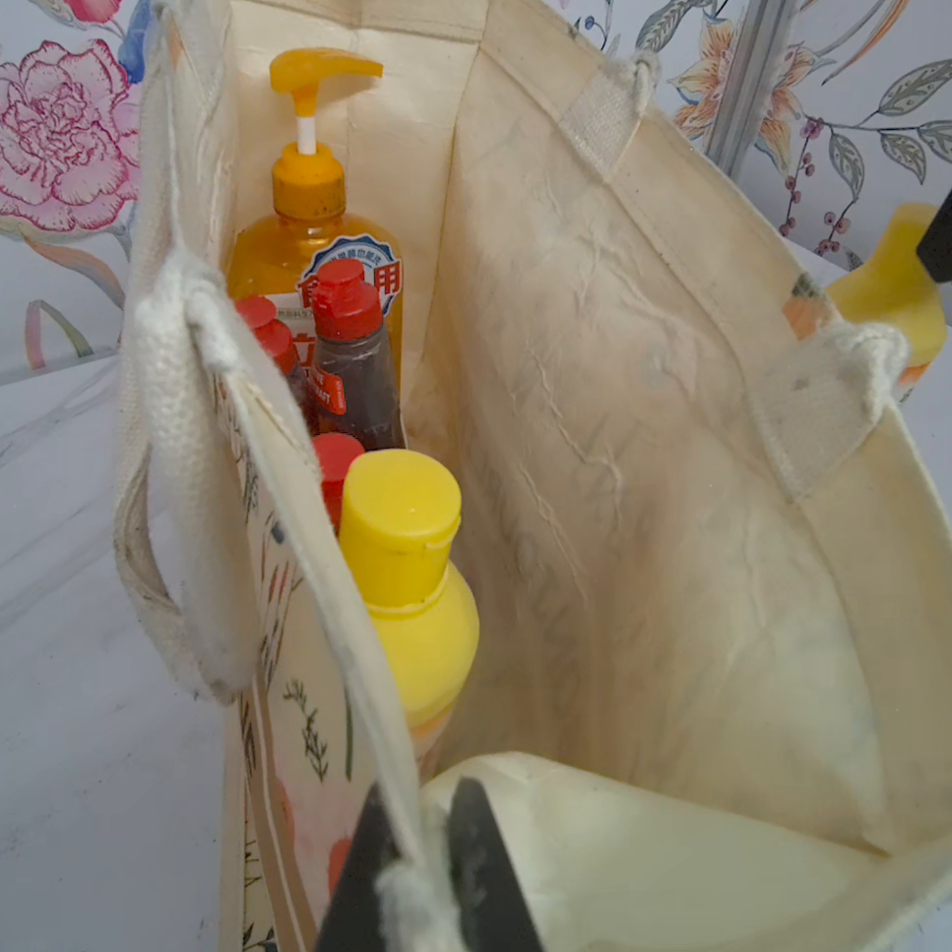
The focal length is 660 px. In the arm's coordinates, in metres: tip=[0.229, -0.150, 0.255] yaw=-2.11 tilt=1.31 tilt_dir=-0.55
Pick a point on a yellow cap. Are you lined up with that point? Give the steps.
Yellow cap: at (405, 565)
Where the gripper would land if it went straight down: (431, 819)
Gap right in the picture ≈ -0.005 m
Gap up in the picture ≈ 0.054 m
Picture right, in the arm's axes = (cos(yaw), sin(yaw)) = (cos(-2.11), sin(-2.11)) = (-0.513, -0.858)
Picture up, in the arm's axes = (-sin(yaw), cos(yaw)) = (0.858, -0.513)
Move = gap right · picture right + gap up · picture up = -0.005 · (-0.513, -0.858) + 0.054 · (0.858, -0.513) = (0.049, -0.023) m
New position = tip + move = (0.229, -0.150) + (0.049, -0.023) = (0.278, -0.173) m
Length of the move = √(0.049² + (-0.023)²) = 0.054 m
Lined up (within 0.02 m)? 0.054 ≥ 0.02, so no
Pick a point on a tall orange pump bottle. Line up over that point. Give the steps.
Tall orange pump bottle: at (309, 228)
Where the gripper would land if it went straight down: (431, 819)
Gap right in the picture ≈ -0.057 m
Gap up in the picture ≈ 0.262 m
Picture right, in the arm's axes = (cos(yaw), sin(yaw)) = (cos(-2.11), sin(-2.11)) = (-0.513, -0.858)
Picture up, in the arm's axes = (-sin(yaw), cos(yaw)) = (0.858, -0.513)
Move = gap right · picture right + gap up · picture up = -0.057 · (-0.513, -0.858) + 0.262 · (0.858, -0.513) = (0.254, -0.085) m
New position = tip + move = (0.229, -0.150) + (0.254, -0.085) = (0.483, -0.235) m
Length of the move = √(0.254² + (-0.085)²) = 0.268 m
Lined up already (within 0.02 m)? 0.268 ≥ 0.02, so no
